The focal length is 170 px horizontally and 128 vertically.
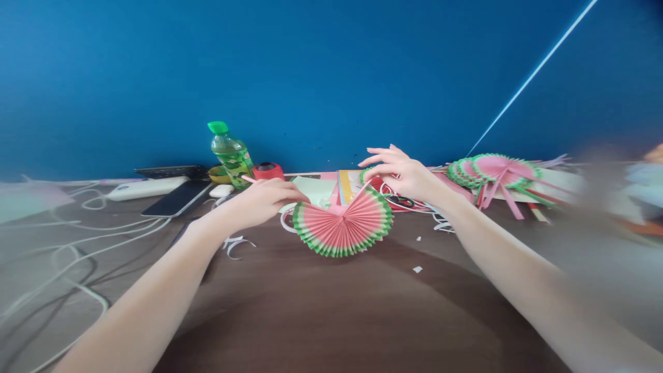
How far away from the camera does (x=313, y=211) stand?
25.2 cm

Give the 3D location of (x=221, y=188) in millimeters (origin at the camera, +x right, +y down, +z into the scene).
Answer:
(-259, 1, 414)

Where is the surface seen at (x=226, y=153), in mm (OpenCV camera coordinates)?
(-202, -93, 336)

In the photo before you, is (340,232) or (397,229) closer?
(340,232)

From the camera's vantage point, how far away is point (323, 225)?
0.807 ft

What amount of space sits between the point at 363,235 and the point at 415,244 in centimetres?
11.9

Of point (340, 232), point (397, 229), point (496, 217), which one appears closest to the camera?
point (340, 232)

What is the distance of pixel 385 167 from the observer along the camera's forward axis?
0.780 ft

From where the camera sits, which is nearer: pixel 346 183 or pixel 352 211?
pixel 352 211

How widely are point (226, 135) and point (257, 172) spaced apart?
112mm

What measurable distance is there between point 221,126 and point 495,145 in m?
0.667

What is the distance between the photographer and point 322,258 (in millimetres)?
270

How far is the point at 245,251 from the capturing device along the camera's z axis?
281 mm

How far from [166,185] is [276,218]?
12.43 inches

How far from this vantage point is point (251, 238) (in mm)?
305

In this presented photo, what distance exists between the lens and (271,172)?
1.248 feet

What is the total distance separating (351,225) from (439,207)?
12.3 centimetres

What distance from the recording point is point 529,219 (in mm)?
352

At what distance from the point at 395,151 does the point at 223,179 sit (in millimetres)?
405

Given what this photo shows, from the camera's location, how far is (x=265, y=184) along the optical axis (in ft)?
0.745

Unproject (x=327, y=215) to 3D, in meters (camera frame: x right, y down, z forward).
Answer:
(0.002, 0.056, 0.250)

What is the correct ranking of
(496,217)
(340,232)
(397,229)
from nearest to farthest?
(340,232) < (397,229) < (496,217)
